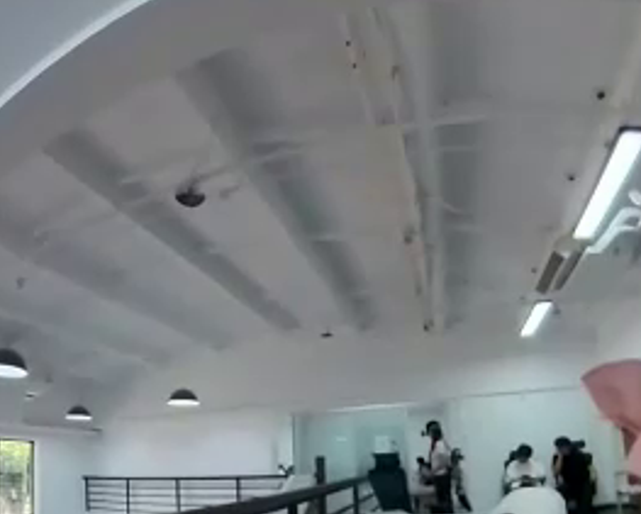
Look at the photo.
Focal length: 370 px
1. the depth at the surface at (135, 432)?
Around 631.7 cm.
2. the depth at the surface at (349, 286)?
Around 549.3 cm.
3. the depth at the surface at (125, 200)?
Around 371.3 cm.
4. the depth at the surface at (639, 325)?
Around 395.2 cm.
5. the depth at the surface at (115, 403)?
Around 678.0 cm.
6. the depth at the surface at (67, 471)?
Around 585.1 cm.
